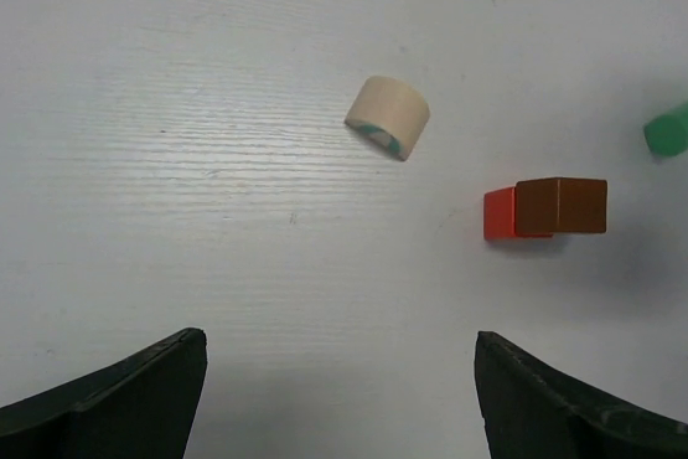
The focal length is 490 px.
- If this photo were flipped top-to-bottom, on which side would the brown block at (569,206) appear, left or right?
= right
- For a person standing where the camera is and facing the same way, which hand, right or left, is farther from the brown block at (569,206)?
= left
